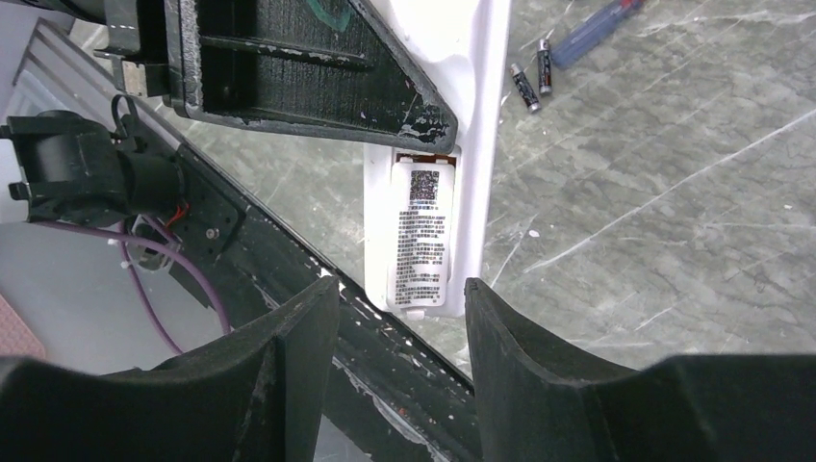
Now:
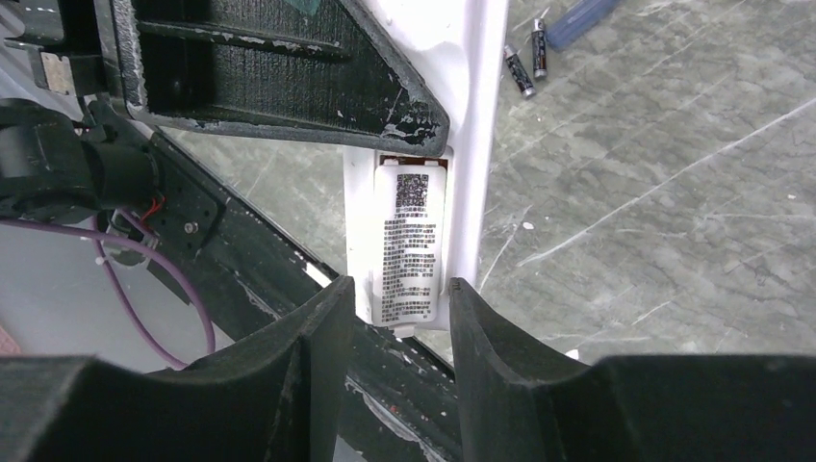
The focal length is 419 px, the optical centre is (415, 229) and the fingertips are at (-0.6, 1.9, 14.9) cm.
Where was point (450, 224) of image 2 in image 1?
[458, 218]
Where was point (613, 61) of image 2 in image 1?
[614, 78]
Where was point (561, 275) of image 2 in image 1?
[566, 282]
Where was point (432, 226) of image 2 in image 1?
[442, 218]
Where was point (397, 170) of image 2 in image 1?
[411, 167]
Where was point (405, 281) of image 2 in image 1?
[417, 268]
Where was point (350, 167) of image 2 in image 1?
[369, 165]
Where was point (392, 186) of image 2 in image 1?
[406, 180]
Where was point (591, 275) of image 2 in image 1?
[594, 282]
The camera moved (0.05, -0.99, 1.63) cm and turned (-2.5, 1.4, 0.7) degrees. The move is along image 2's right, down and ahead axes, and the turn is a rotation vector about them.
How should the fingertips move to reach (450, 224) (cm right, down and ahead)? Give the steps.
Same point in image 1: (458, 218)
Lens distortion: small
With the camera's turn undone = (458, 218) rotated by (2.5, -1.4, -0.7) degrees = (448, 199)
Shift in y = 199 − 224 = -25 px
Pixels from centre = 199 − 229 = -30 px
Depth = (focal length × move down − pixels from centre × move ahead) / shift = (419 × (-0.99) − (-30) × 1.63) / (-25) = (-414.81 − (-48.9)) / (-25) = -365.91 / (-25) = 14.6 cm
Right of the camera = (x − centre x) × depth / focal length = (450 − 415) × 14.6 / 419 = 1.2 cm
Down from the camera = (y − centre y) × depth / focal length = (224 − 229) × 14.6 / 419 = -0.2 cm
Offset = (right, down, depth) − fingertips = (1.2, -0.2, 14.6) − (-0.6, 1.9, 14.9) = (1.8, -2.1, -0.3) cm
Would closing now pinch that exact spot? maybe
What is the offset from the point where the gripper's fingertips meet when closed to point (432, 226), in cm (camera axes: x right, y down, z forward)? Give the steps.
Same point in image 1: (442, 218)
Lens distortion: small
With the camera's turn undone = (442, 218) rotated by (2.5, -1.4, -0.7) degrees = (432, 199)
Shift in y = 199 − 226 = -27 px
Pixels from centre = 199 − 229 = -30 px
Depth = (focal length × move down − pixels from centre × move ahead) / shift = (419 × (-0.99) − (-30) × 1.63) / (-27) = (-414.81 − (-48.9)) / (-27) = -365.91 / (-27) = 13.6 cm
Right of the camera = (x − centre x) × depth / focal length = (432 − 415) × 13.6 / 419 = 0.6 cm
Down from the camera = (y − centre y) × depth / focal length = (226 − 229) × 13.6 / 419 = -0.1 cm
Offset = (right, down, depth) − fingertips = (0.6, -0.1, 13.6) − (-0.6, 1.9, 14.9) = (1.2, -2.0, -1.3) cm
Would closing now pinch that exact spot? no
